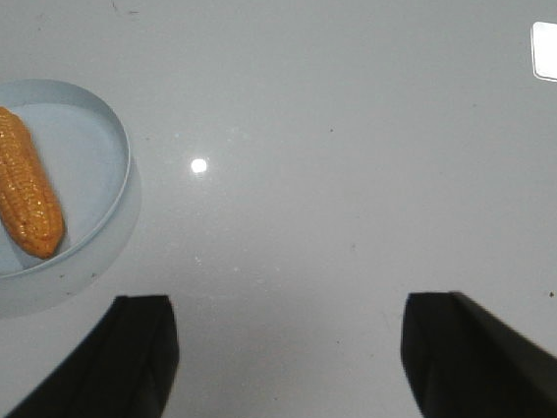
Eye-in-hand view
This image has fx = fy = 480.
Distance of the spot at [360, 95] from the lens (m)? 0.450 meters.
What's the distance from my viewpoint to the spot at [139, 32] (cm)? 48.1 centimeters.
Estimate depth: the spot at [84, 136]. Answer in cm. 42.4 centimeters.
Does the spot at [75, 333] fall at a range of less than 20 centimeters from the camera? No.
